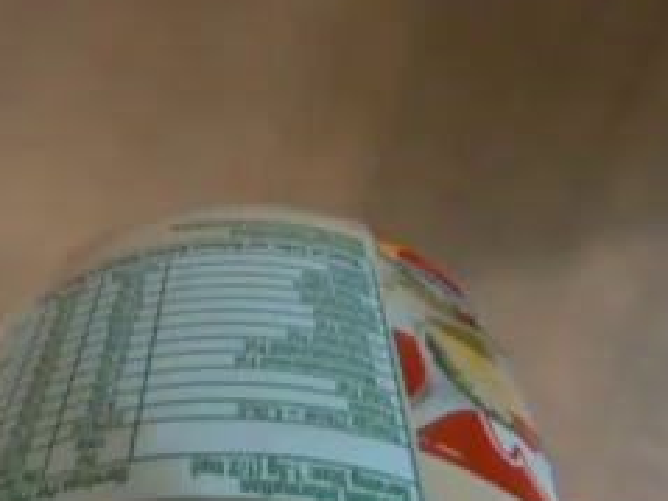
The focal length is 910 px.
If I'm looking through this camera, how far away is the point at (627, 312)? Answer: ~0.196 metres
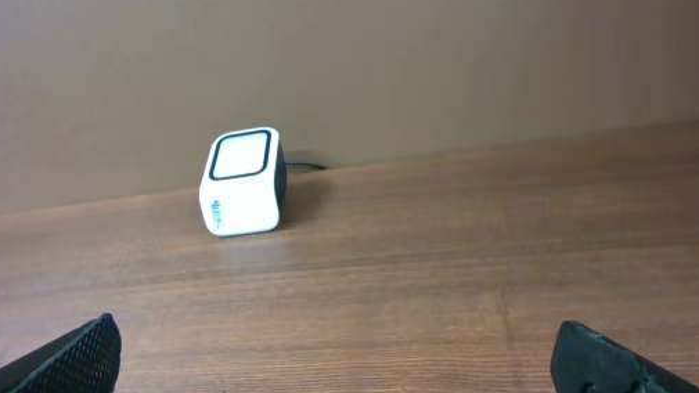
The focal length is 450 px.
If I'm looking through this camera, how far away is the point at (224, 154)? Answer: ~0.545 metres
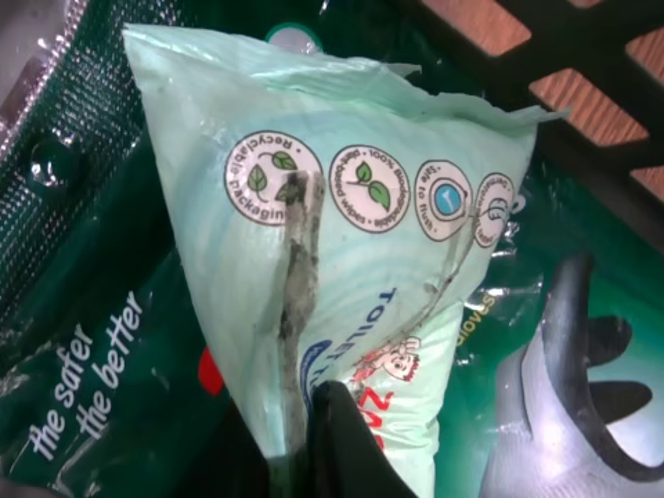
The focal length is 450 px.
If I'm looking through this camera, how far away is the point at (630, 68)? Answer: ~0.091 metres
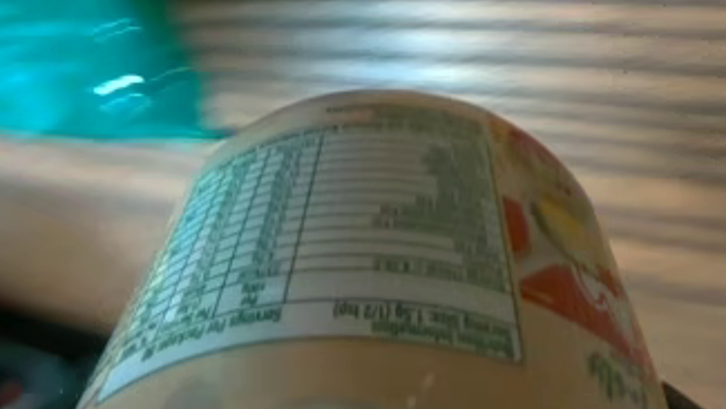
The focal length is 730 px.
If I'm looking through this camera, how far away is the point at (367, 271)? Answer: ~0.070 metres
